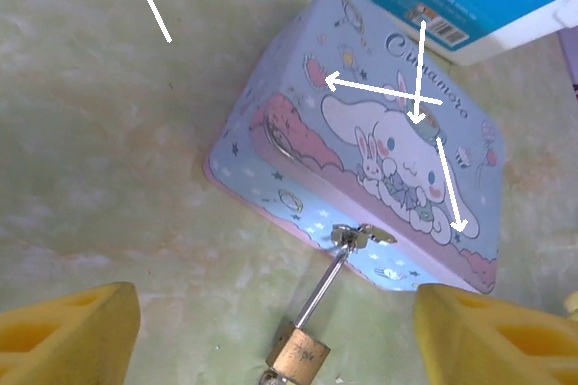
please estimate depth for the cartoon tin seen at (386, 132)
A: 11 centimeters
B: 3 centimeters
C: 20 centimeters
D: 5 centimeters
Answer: C
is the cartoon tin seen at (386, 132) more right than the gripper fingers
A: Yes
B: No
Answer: A
